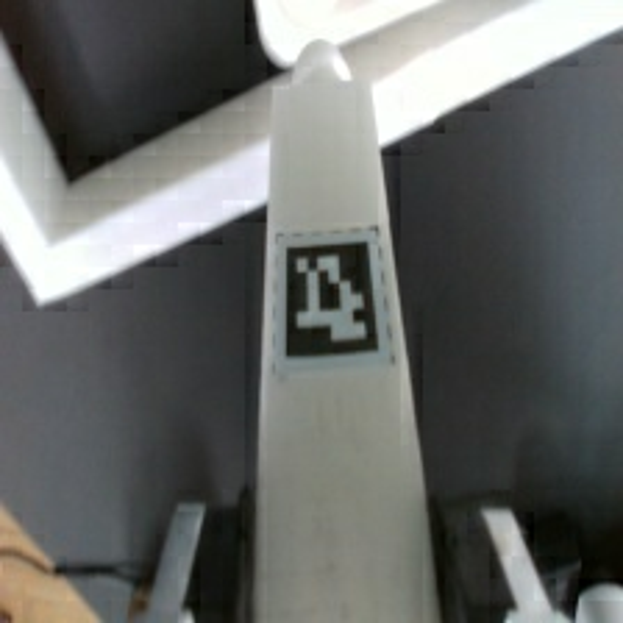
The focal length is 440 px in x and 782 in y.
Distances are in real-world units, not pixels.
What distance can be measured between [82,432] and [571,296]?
371 mm

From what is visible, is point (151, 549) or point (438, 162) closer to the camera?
point (438, 162)

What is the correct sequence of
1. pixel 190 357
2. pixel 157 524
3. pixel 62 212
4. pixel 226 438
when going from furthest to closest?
pixel 157 524 > pixel 226 438 > pixel 190 357 > pixel 62 212

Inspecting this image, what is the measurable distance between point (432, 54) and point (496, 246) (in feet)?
0.387

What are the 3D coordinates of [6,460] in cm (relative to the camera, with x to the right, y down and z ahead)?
(-24.8, 7.0, 35.3)

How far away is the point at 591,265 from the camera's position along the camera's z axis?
30.5cm

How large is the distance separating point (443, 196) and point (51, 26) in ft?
0.723

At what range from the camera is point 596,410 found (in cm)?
37.4

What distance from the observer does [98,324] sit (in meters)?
0.300

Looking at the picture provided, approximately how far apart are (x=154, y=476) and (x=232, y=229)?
6.75 inches

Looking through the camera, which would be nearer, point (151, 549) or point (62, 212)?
point (62, 212)

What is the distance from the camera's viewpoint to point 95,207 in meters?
0.237

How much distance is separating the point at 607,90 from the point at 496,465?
8.36 inches

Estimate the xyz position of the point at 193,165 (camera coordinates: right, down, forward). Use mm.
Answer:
(-63, -41, 227)

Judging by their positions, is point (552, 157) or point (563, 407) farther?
point (563, 407)

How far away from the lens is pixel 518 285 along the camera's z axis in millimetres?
308

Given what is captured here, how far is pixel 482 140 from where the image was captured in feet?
0.846

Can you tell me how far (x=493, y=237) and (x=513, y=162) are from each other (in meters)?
0.033

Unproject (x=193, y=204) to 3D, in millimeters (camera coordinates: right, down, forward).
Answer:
(-64, -30, 229)

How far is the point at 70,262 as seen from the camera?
238mm

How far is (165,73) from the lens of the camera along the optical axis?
0.756 feet

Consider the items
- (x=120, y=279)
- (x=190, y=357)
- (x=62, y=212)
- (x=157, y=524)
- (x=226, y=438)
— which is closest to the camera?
(x=62, y=212)

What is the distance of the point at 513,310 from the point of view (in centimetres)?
31.8
